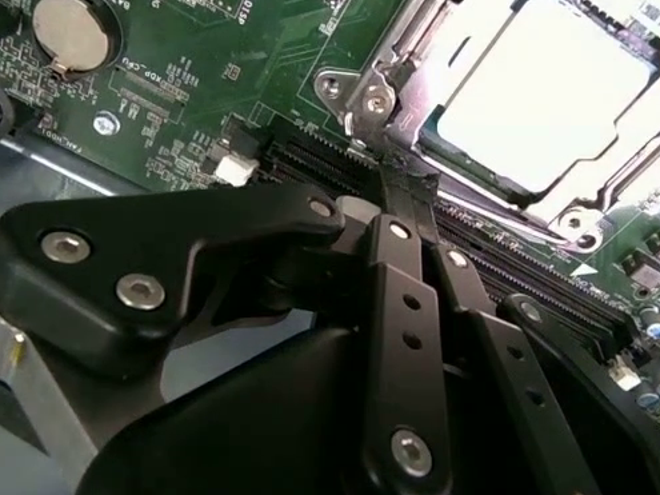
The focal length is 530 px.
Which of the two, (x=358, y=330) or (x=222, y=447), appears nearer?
(x=222, y=447)

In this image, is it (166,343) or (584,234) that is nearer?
(166,343)

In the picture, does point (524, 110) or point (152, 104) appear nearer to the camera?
point (524, 110)

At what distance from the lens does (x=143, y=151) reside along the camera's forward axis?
6.51 inches

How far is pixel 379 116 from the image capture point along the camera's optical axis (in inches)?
5.61

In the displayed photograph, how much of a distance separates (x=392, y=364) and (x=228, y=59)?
0.104 meters

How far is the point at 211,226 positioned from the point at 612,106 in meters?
0.106

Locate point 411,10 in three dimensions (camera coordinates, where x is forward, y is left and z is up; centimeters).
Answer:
(12.6, -2.0, 5.8)

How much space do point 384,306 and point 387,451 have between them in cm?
2.9

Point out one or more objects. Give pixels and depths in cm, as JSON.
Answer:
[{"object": "motherboard", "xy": [292, 6], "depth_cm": 13.4}, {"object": "cover", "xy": [398, 46], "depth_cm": 13.0}, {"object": "cpu", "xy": [547, 90], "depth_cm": 13.0}, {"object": "coin battery", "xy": [71, 35], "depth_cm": 14.0}]

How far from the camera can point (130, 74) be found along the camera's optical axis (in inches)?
5.93

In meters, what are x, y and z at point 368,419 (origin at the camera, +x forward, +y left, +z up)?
(0.065, -0.005, -0.021)

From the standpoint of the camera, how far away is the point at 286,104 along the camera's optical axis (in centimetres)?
15.0

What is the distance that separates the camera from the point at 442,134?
14.1 cm

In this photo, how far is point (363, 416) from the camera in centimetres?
6.5

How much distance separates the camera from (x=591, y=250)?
165 millimetres

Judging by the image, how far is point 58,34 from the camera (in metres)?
0.140

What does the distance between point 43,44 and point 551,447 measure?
0.153 meters
